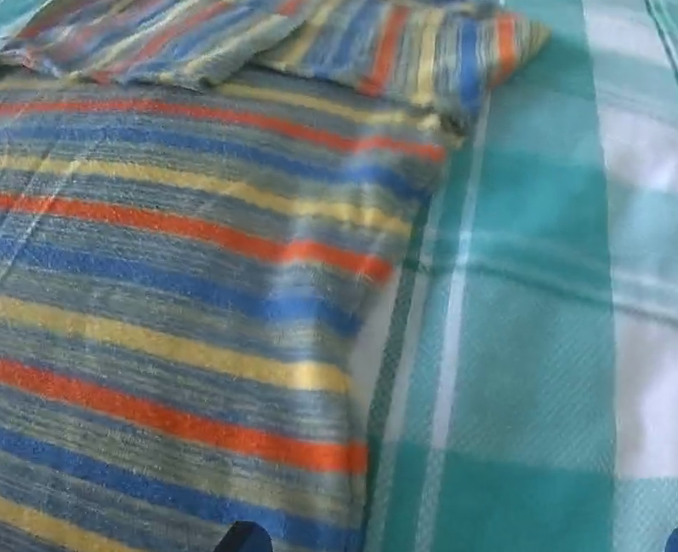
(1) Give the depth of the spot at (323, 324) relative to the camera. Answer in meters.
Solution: 0.201 m
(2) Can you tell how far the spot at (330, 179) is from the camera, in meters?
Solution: 0.251 m
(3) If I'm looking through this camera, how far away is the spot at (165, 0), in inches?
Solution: 15.1 in
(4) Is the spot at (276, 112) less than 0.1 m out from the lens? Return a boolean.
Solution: False
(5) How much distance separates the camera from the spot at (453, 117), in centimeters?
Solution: 28.3 cm
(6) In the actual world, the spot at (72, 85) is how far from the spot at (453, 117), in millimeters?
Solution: 247 mm
